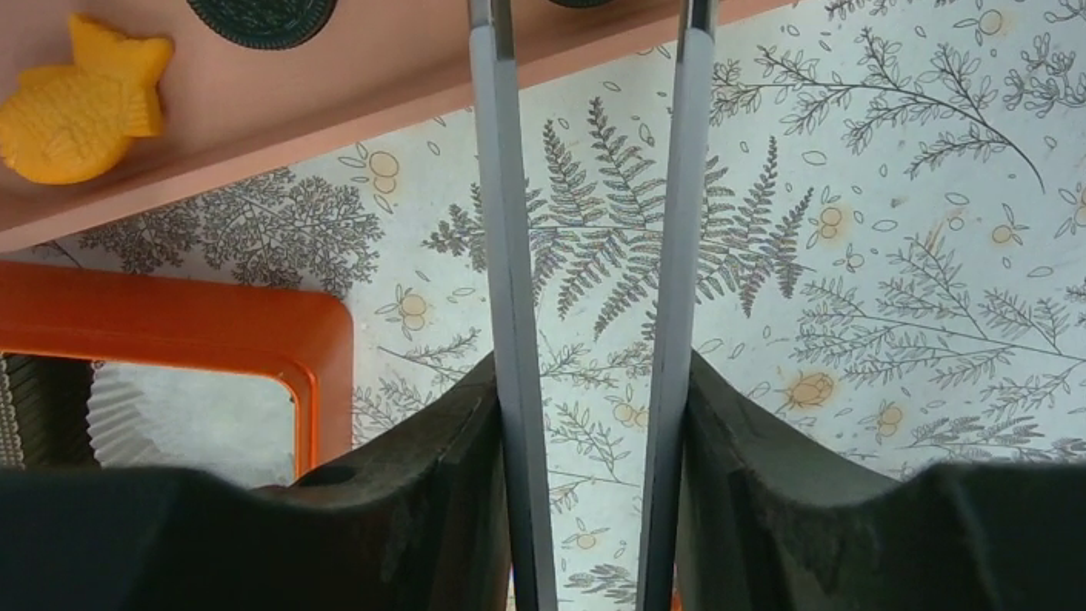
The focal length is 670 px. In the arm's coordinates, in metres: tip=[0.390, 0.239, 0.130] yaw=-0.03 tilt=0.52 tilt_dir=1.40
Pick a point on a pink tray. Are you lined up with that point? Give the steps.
Pink tray: at (262, 108)
Going straight down, the gripper lands at: (572, 199)
Offset right in the image ≈ -0.107 m
Offset up in the image ≈ 0.041 m
Image right, in the arm's axes = (cos(yaw), sin(yaw)) = (cos(-0.03), sin(-0.03)) = (1.000, -0.030)
Image up, in the arm's axes = (-sin(yaw), cos(yaw)) = (0.030, 1.000)
Move = offset right * image right + offset up * image up = -0.107 * (1.000, -0.030) + 0.041 * (0.030, 1.000) = (-0.106, 0.044) m
Target = tip + move = (0.390, 0.239) + (-0.106, 0.044) = (0.284, 0.283) m
Length of the move = sqrt((-0.106)^2 + 0.044^2) = 0.115 m
Lined up (within 0.02 m)? 0.115 >= 0.02, so no
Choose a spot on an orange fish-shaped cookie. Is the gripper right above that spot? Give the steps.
Orange fish-shaped cookie: at (66, 123)
Going straight down, the gripper lands at: (572, 199)
Offset right in the image ≈ -0.159 m
Offset up in the image ≈ 0.040 m
Image right, in the arm's axes = (cos(yaw), sin(yaw)) = (cos(-0.03), sin(-0.03)) = (1.000, -0.030)
Image up, in the arm's axes = (-sin(yaw), cos(yaw)) = (0.030, 1.000)
Move = offset right * image right + offset up * image up = -0.159 * (1.000, -0.030) + 0.040 * (0.030, 1.000) = (-0.158, 0.045) m
Target = tip + move = (0.390, 0.239) + (-0.158, 0.045) = (0.232, 0.284) m
Length of the move = sqrt((-0.158)^2 + 0.045^2) = 0.164 m
Lined up (within 0.02 m)? 0.164 >= 0.02, so no
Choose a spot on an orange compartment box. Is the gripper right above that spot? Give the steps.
Orange compartment box: at (40, 310)
Going straight down, the gripper lands at: (572, 199)
Offset right in the image ≈ -0.186 m
Offset up in the image ≈ -0.023 m
Image right, in the arm's axes = (cos(yaw), sin(yaw)) = (cos(-0.03), sin(-0.03)) = (1.000, -0.030)
Image up, in the arm's axes = (-sin(yaw), cos(yaw)) = (0.030, 1.000)
Move = offset right * image right + offset up * image up = -0.186 * (1.000, -0.030) + (-0.023) * (0.030, 1.000) = (-0.187, -0.017) m
Target = tip + move = (0.390, 0.239) + (-0.187, -0.017) = (0.203, 0.222) m
Length of the move = sqrt((-0.187)^2 + (-0.017)^2) = 0.188 m
Lined up (within 0.02 m)? 0.188 >= 0.02, so no
